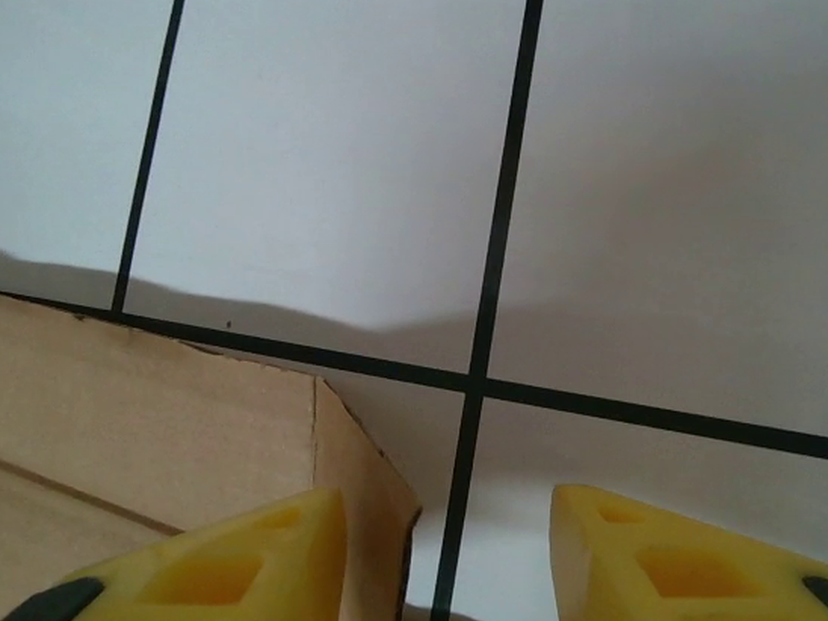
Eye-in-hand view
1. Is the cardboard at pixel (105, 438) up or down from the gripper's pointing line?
Down
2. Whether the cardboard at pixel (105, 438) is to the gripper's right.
No
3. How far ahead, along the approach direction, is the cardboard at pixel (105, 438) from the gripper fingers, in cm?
5.4 centimeters
